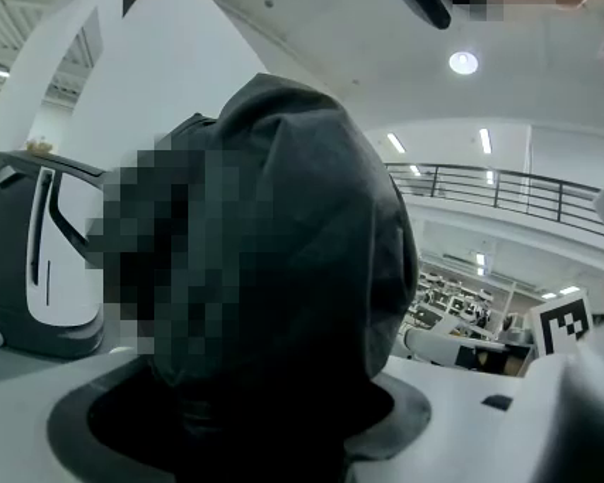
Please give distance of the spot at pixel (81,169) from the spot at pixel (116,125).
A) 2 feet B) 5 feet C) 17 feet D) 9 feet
B
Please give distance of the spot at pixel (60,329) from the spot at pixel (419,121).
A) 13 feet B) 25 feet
B
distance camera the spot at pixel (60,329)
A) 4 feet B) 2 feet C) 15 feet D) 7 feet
B
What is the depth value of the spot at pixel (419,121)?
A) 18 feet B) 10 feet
A
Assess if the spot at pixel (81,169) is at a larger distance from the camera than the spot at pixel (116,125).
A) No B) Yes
A
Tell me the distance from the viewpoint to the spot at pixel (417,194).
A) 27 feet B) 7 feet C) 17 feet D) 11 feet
C
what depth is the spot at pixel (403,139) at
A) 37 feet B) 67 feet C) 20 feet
C
